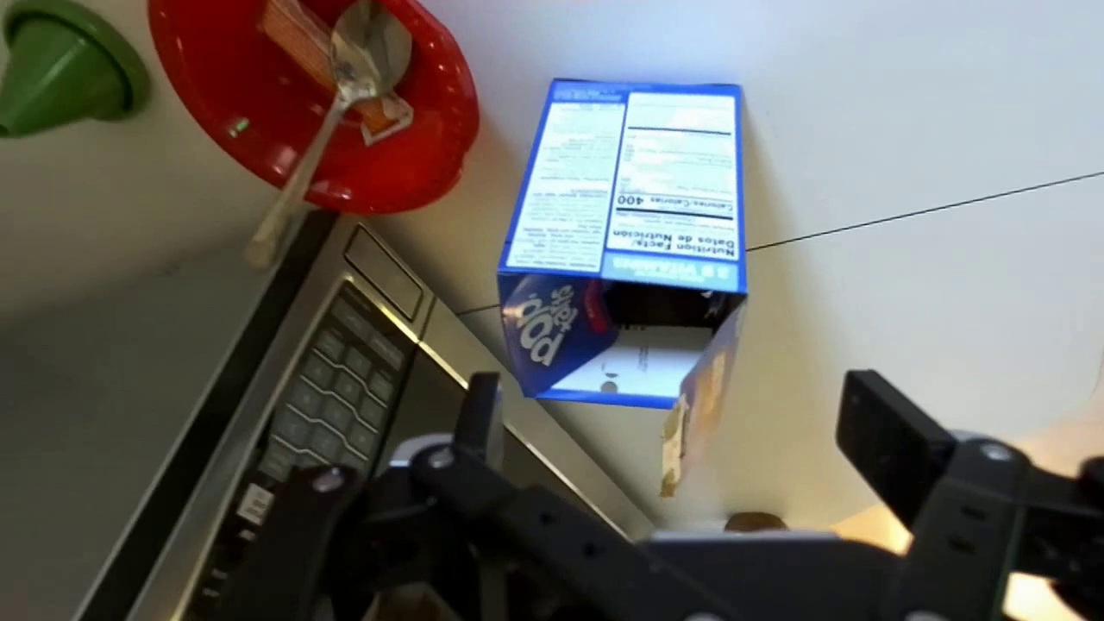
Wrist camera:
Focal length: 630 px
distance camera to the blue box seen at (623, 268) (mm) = 240
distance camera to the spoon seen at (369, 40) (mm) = 309
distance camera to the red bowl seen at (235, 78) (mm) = 305
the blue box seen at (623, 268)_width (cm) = 9.3
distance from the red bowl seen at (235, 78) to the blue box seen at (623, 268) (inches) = 8.4
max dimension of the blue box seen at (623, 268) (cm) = 15.8
